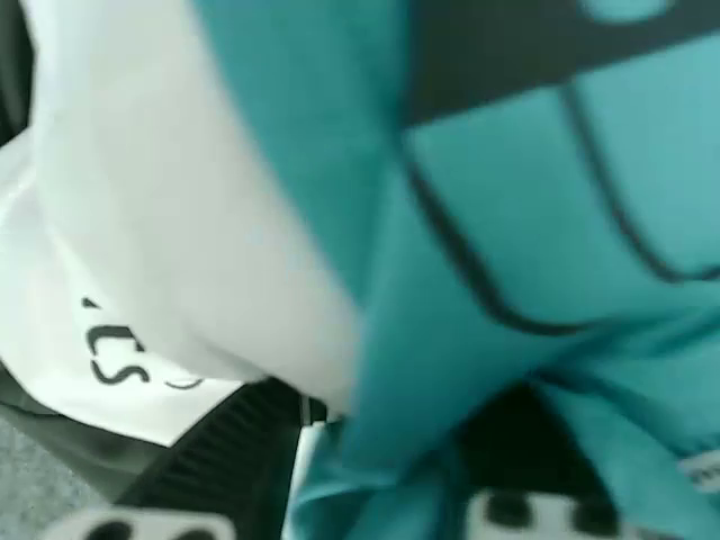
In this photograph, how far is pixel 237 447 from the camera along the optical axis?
0.093 metres

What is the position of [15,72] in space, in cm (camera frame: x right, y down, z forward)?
(-9.9, -5.7, 14.6)

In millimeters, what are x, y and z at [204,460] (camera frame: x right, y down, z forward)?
(-27, 33, 89)

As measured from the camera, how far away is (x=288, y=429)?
0.102m

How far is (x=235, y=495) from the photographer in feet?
0.275

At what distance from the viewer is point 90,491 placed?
0.679 feet

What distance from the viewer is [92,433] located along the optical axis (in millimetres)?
188

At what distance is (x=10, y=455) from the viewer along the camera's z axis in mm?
202

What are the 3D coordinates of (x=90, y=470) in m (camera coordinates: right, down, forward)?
(-0.104, 0.077, 0.197)

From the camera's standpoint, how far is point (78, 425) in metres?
0.187

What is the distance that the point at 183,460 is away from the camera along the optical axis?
8.9cm

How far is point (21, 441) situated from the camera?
0.652 ft

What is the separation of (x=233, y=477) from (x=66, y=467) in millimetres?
152
